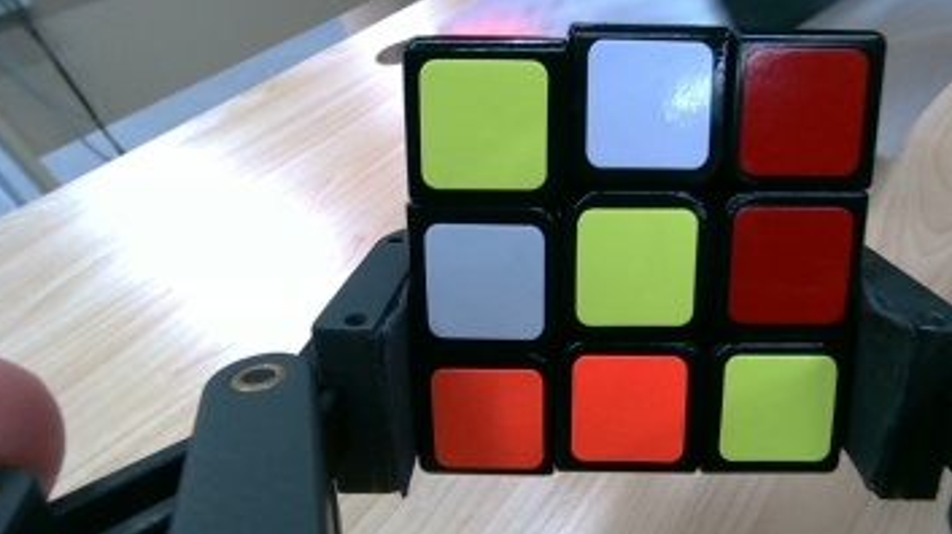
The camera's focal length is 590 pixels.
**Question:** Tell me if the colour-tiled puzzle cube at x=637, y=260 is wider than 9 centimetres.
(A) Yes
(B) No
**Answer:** B

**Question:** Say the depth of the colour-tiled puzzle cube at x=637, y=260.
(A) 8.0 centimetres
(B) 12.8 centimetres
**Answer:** A

